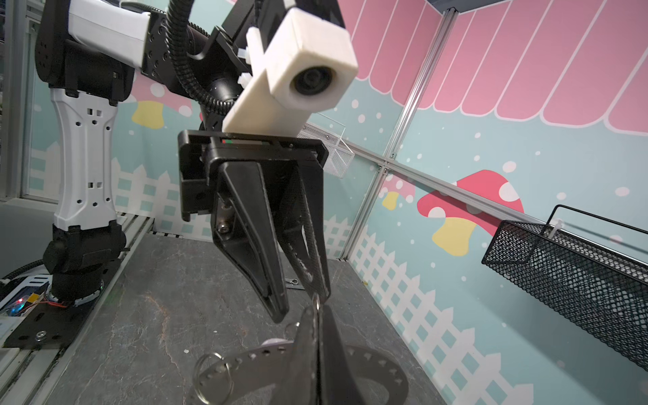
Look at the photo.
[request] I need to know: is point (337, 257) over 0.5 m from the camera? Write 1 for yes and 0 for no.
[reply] 1
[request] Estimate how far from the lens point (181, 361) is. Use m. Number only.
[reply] 0.388
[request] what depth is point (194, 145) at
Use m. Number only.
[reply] 0.136
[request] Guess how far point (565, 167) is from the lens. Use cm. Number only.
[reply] 47.3
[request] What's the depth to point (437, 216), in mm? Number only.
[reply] 693
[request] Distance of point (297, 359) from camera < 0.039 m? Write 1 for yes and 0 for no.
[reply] 0
